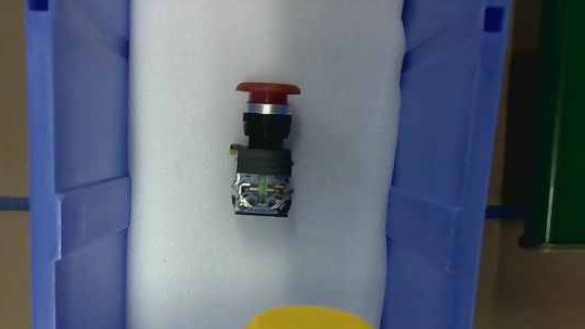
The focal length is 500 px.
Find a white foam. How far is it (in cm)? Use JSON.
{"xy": [218, 24], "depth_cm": 31.5}
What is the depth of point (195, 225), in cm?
33.1
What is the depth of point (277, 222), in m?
0.332
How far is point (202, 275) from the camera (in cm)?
33.5
